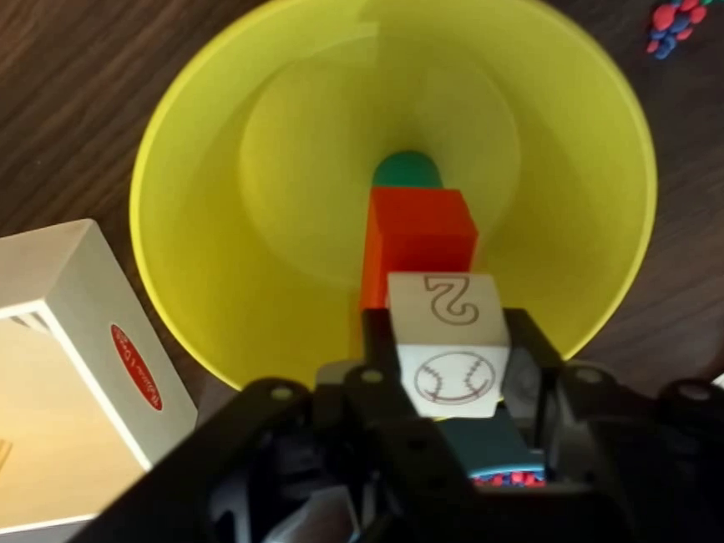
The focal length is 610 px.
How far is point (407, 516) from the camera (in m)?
0.081
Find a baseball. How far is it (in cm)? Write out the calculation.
Pixel: (454, 375)
Edge pixels: (415, 378), (495, 378)
Size in the image = 495 - 415 = 80 px
True size ~ 2.1 cm
Distance = focal length * true size / size in the image = 610 * 2.1 / 80 = 16.0 cm
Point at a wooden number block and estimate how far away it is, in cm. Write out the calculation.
Pixel: (450, 332)
Edge pixels: (448, 273), (448, 416)
Size in the image = 416 - 273 = 143 px
True size ~ 3.9 cm
Distance = focal length * true size / size in the image = 610 * 3.9 / 143 = 16.6 cm
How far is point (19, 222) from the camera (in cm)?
27.7
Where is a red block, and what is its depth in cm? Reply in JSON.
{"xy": [421, 237], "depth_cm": 17.5}
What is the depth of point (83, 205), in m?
0.272
